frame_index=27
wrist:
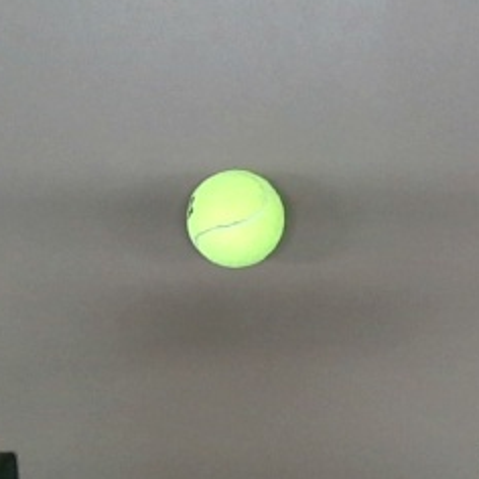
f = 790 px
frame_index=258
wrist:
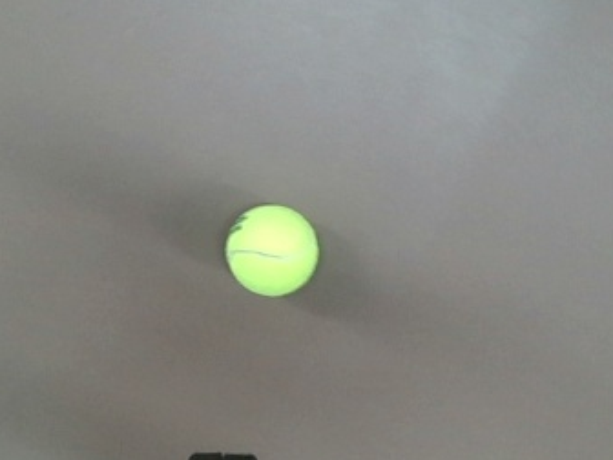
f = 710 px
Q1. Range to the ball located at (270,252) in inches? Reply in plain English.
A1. The depth of the ball located at (270,252) is 18.6 inches.

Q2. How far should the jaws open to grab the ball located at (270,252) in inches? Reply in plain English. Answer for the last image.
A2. The real-world width of the ball located at (270,252) is close to 2.6 inches.

